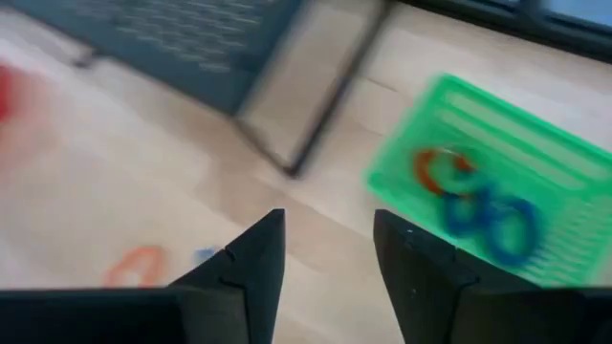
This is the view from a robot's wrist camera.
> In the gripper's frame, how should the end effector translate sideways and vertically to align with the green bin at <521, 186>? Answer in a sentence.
It's 175 millimeters right and 50 millimeters down in the gripper's frame.
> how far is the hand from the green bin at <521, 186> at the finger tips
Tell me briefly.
Estimated at 234 millimeters.
